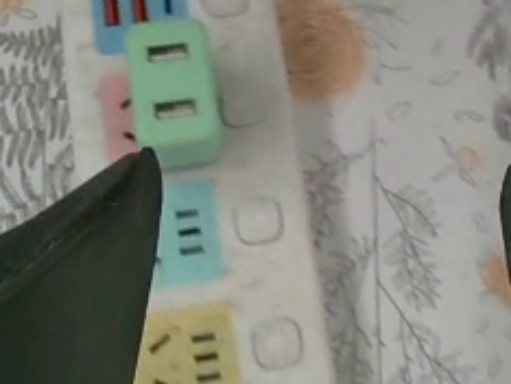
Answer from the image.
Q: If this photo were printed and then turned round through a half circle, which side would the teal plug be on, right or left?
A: right
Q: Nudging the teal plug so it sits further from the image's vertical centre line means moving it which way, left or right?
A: left
